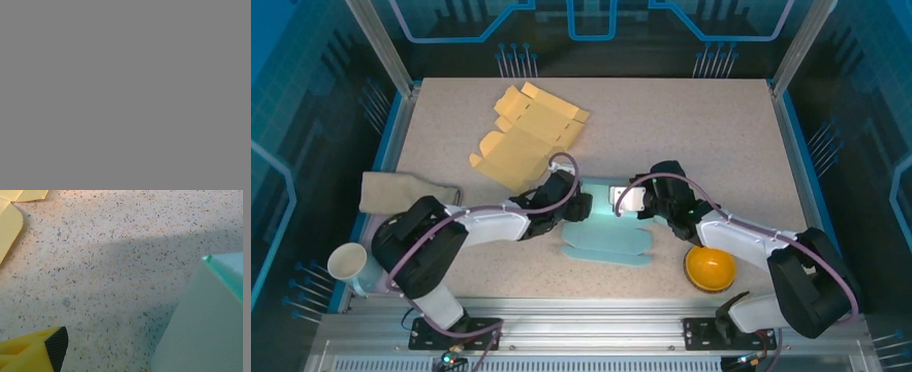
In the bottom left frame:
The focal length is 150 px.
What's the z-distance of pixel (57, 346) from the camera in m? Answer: 0.082
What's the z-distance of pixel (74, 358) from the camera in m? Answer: 0.120
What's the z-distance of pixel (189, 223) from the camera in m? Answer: 0.173
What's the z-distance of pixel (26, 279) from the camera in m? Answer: 0.135
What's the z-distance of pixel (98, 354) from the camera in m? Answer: 0.123
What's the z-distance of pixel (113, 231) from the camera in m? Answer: 0.159
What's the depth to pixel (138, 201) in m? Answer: 0.175
